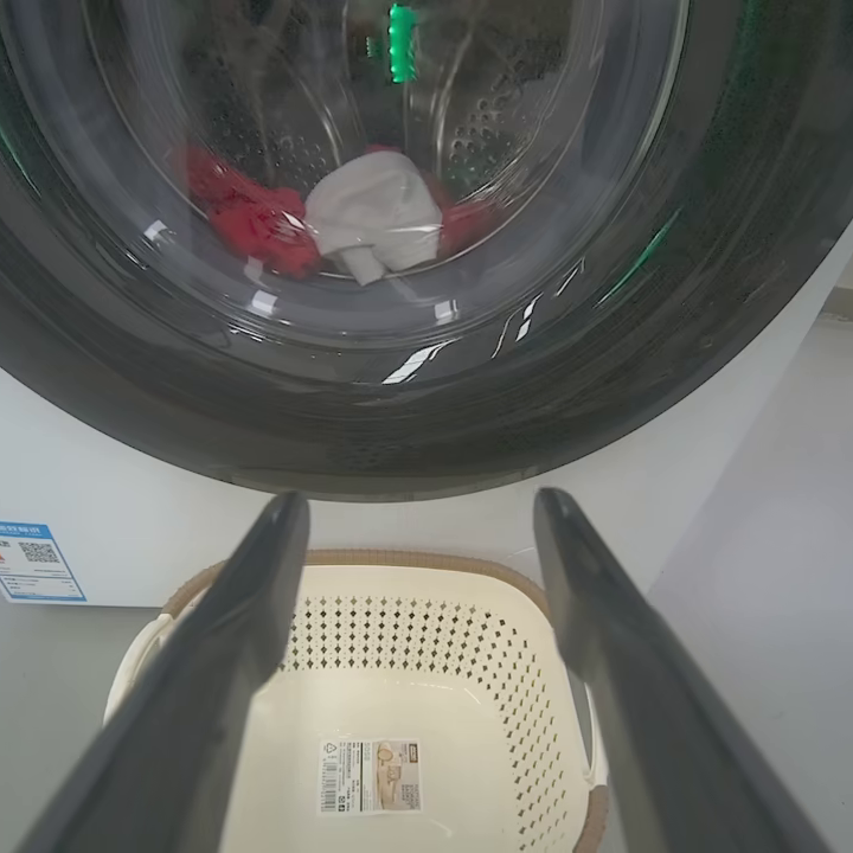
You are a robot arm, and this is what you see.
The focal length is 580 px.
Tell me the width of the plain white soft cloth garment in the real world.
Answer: 83mm.
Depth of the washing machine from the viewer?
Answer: 396mm.
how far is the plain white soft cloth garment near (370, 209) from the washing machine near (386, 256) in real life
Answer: 32mm.
